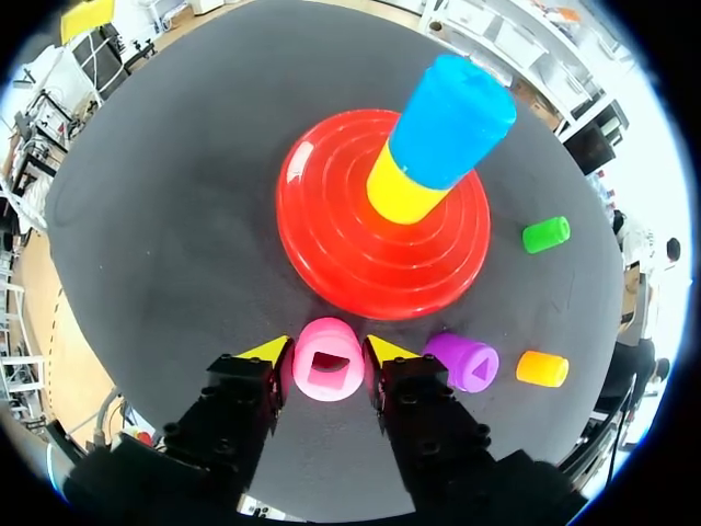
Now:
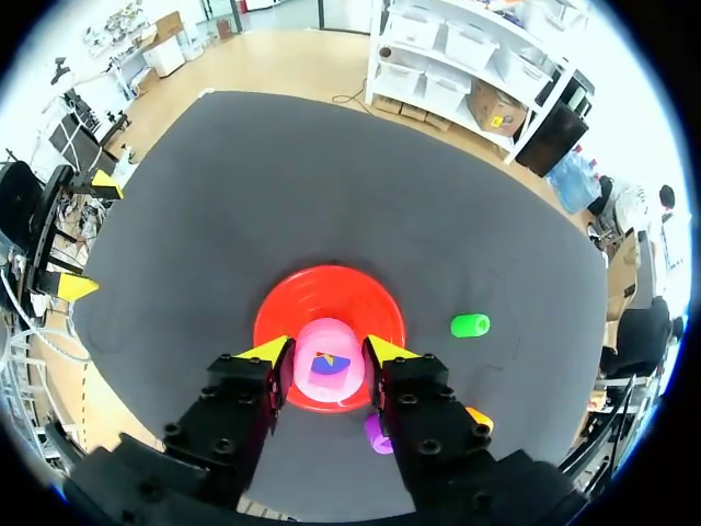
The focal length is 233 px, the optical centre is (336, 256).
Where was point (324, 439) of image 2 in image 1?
hidden
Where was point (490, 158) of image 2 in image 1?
hidden
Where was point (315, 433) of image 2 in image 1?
hidden
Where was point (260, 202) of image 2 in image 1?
[318, 62]
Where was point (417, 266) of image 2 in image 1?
[490, 161]
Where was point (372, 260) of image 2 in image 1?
hidden
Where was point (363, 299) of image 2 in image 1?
hidden
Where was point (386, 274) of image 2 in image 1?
hidden
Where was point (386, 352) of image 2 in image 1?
on the gripper
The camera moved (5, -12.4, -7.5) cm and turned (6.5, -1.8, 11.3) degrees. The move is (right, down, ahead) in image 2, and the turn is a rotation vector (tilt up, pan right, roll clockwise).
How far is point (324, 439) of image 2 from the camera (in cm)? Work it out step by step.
Match in image 1: hidden, so can't triangulate
Estimated depth ~ 21.3 cm
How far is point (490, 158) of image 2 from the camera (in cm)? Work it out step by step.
Match in image 1: hidden, so can't triangulate
Estimated depth ~ 121.0 cm
